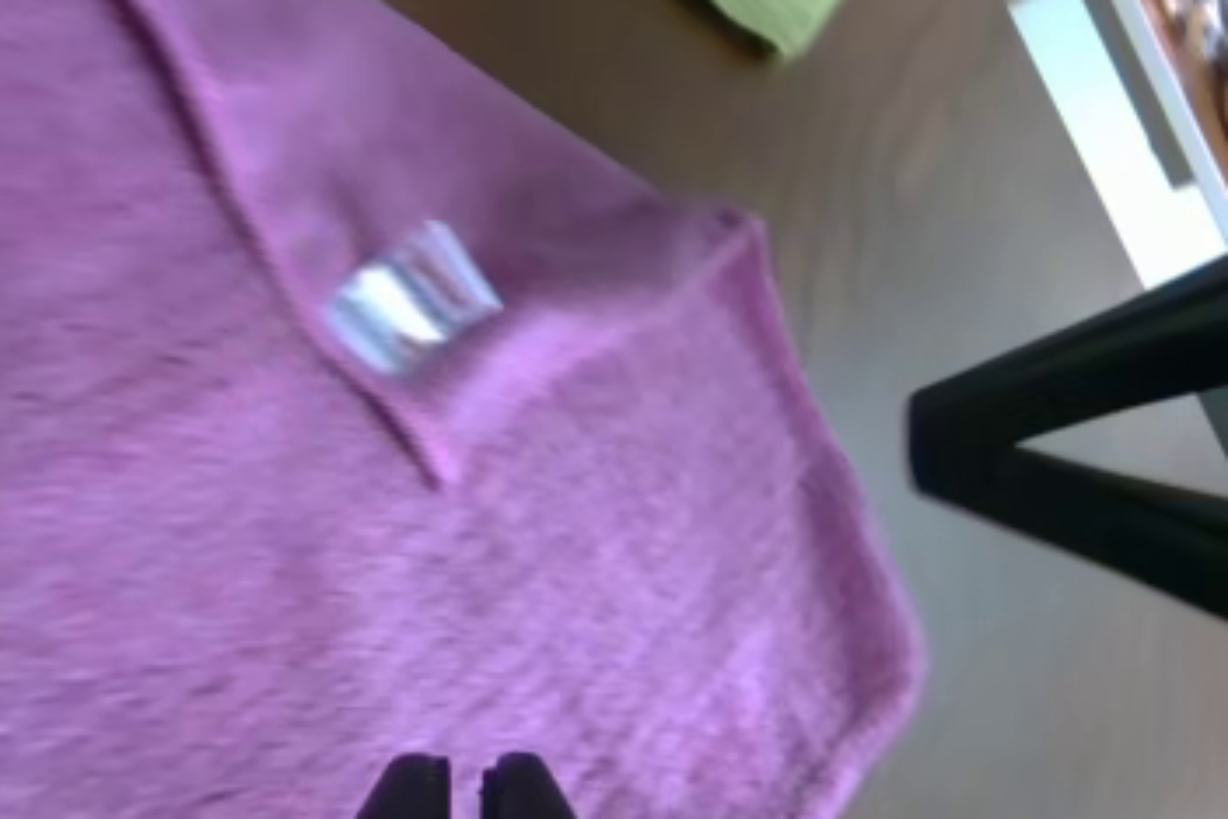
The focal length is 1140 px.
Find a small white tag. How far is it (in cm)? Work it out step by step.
Location: (414, 299)
Opposite edges: (378, 260), (438, 346)
Size in pixels = √((438 − 378)² + (346 − 260)²) = 105 px
Physical size ≈ 2.2 cm
Depth = focal length × physical size / size in pixels = 1140 × 2.2 / 105 = 23.9 cm
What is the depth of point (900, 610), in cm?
36.4
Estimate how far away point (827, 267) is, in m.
0.401
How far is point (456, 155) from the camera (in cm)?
28.0
